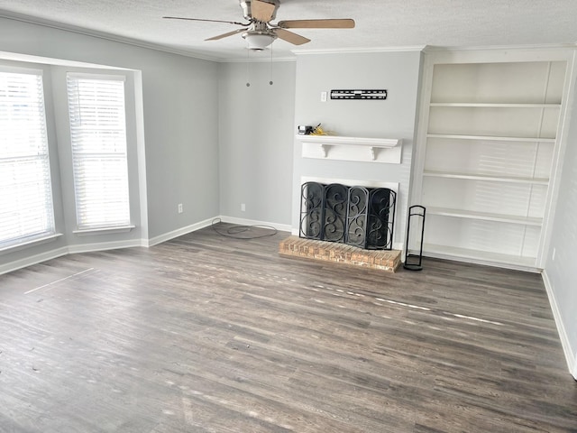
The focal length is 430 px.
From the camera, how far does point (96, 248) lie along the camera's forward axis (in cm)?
503

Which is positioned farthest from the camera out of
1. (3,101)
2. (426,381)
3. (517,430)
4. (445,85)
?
(445,85)

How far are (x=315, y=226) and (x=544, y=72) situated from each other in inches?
117

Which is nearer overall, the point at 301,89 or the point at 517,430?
the point at 517,430

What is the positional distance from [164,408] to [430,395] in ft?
5.03

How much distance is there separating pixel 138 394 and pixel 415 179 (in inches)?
143

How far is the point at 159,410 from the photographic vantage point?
7.68 feet

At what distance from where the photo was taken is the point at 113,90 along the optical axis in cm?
476

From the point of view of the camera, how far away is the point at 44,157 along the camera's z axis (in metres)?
4.52

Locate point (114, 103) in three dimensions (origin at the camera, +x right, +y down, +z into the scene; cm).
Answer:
(-196, -127, 480)

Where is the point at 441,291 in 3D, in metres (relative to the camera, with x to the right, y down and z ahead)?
(1.46, 0.72, 4.08)

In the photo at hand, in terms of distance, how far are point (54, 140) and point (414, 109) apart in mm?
3853

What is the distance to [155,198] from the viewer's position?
17.3 ft

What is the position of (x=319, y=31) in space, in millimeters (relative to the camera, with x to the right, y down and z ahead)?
(273, -1623, 3754)

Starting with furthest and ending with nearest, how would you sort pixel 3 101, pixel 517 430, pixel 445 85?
1. pixel 445 85
2. pixel 3 101
3. pixel 517 430

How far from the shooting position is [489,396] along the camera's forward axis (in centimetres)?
254

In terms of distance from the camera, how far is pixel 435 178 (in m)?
5.13

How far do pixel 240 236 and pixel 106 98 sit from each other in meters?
2.32

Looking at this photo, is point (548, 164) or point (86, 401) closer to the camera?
point (86, 401)

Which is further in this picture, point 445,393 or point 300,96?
point 300,96

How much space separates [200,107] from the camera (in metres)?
5.81

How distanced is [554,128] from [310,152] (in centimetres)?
262

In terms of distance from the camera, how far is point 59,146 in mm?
4617
